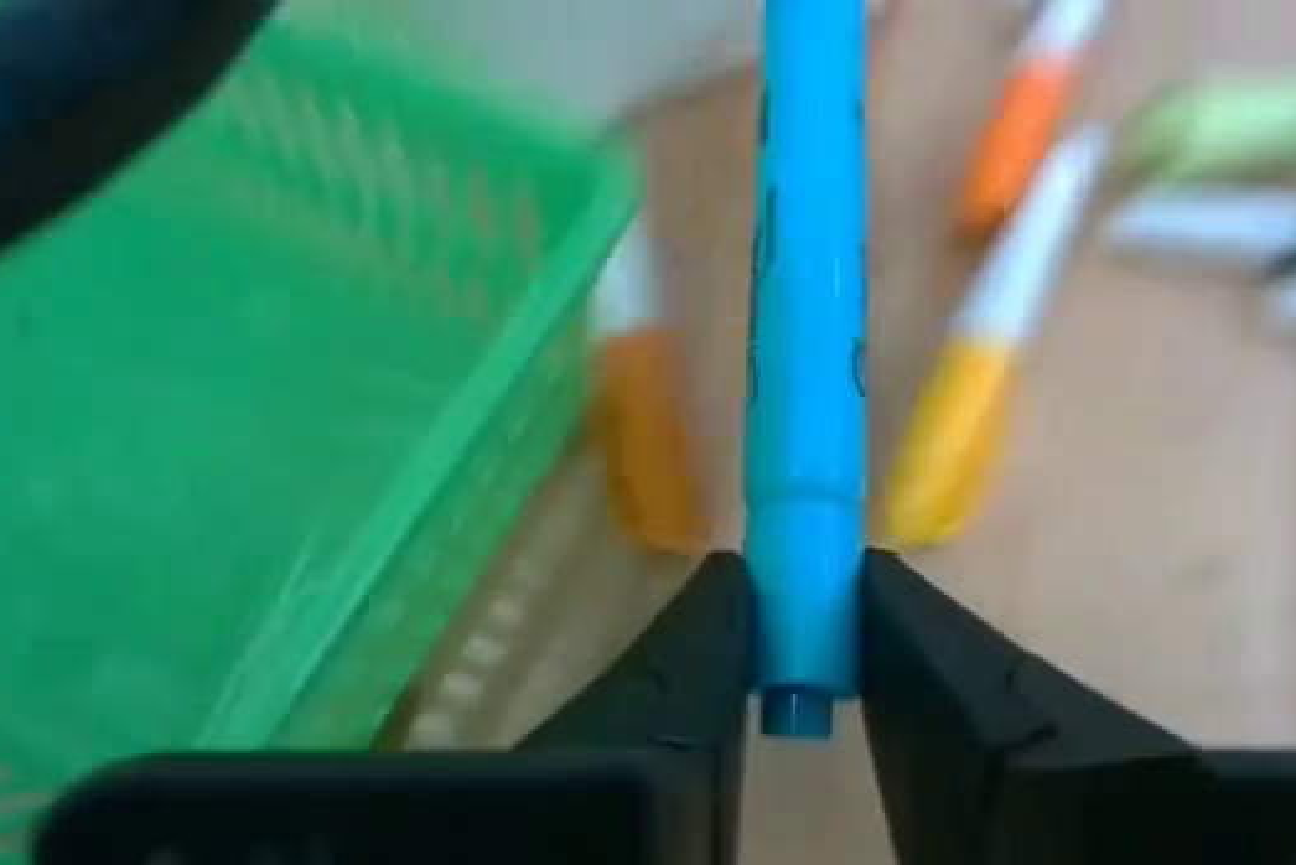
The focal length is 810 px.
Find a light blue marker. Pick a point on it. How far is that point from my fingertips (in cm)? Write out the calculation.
Where the fingertips would meet: pixel (805, 594), depth ≈ 11.0 cm
Light blue marker: pixel (811, 293), depth ≈ 10.4 cm
Forward = object depth - fingertip depth = 10.4 - 11.0 = -0.6 cm
Right of the fingertips ≈ 0.0 cm
Down from the fingertips ≈ -4.0 cm
Total distance = sqrt(forward^2 + right^2 + down^2) = sqrt((-0.6)^2 + 0.0^2 + (-4.0)^2) = 4.0 cm
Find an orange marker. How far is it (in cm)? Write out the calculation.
Location: (1019, 132)
Edges: (999, 100), (1058, 126)
Apparent size = sqrt((1058 - 999)^2 + (126 - 100)^2) = 64 px
True size ≈ 1.3 cm
Distance from the camera = focal length * true size / apparent size = 810 * 1.3 / 64 = 16.5 cm
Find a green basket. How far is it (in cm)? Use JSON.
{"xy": [261, 368], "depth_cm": 14.5}
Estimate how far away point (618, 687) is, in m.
0.069
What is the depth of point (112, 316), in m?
0.148
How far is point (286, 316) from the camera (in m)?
0.149
